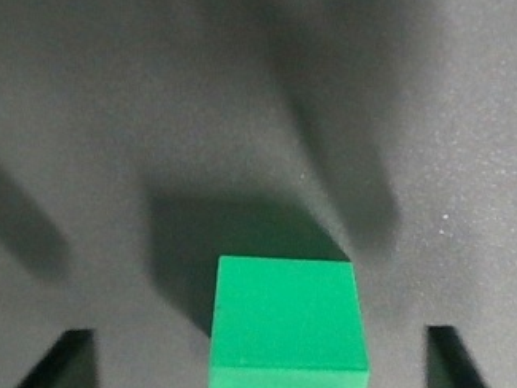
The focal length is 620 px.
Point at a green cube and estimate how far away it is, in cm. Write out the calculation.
Pixel: (288, 360)
Edge pixels: (210, 357), (367, 365)
Span in the image = sqrt((367 - 210)^2 + (365 - 357)^2) = 157 px
Physical span: about 3.3 cm
Distance from the camera = focal length * physical span / span in the image = 620 * 3.3 / 157 = 13.0 cm
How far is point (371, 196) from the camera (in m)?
0.149
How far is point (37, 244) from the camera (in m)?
0.151
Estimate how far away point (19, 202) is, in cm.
14.4
